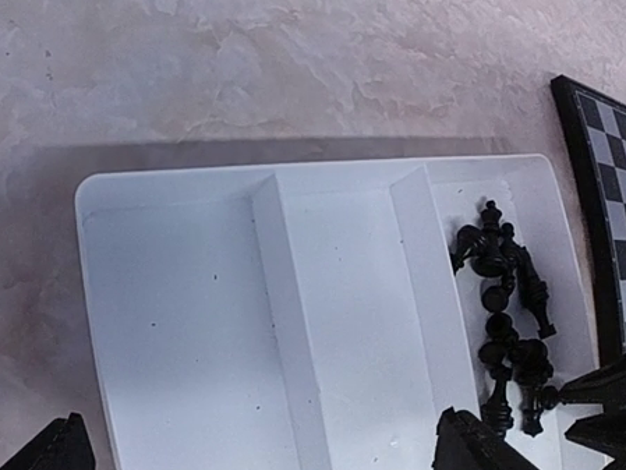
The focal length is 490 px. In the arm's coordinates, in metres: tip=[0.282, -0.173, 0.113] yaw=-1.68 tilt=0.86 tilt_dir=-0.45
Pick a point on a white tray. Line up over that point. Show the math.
White tray: at (286, 327)
Going straight down, the gripper lands at: (169, 409)
Offset right in the picture ≈ 0.048 m
Offset up in the picture ≈ 0.035 m
Picture right, in the arm's axes = (cos(yaw), sin(yaw)) = (cos(-1.68), sin(-1.68)) = (-0.109, -0.994)
Picture up, in the arm's axes = (-sin(yaw), cos(yaw)) = (0.994, -0.109)
Move = offset right · picture right + offset up · picture up = 0.048 · (-0.109, -0.994) + 0.035 · (0.994, -0.109) = (0.030, -0.052) m
New position = tip + move = (0.282, -0.173) + (0.030, -0.052) = (0.312, -0.225) m
Distance to move = √(0.030² + (-0.052)²) = 0.060 m
Lined up before moving (within 0.02 m)? 0.060 ≥ 0.02, so no
